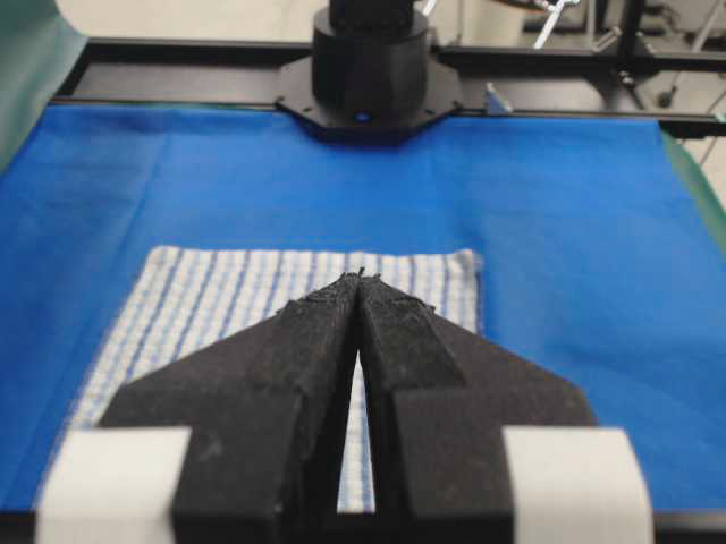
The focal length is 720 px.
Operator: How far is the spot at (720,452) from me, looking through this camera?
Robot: Approximately 0.087 m.
